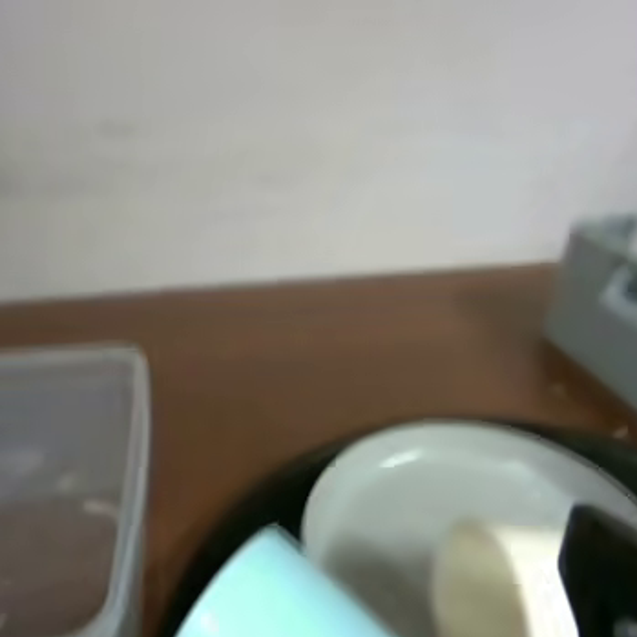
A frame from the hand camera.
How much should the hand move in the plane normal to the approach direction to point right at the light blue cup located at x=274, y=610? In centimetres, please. Left 0.1 cm; down 11.4 cm.
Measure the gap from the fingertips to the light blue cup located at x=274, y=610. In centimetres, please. Roughly 13.8 cm.
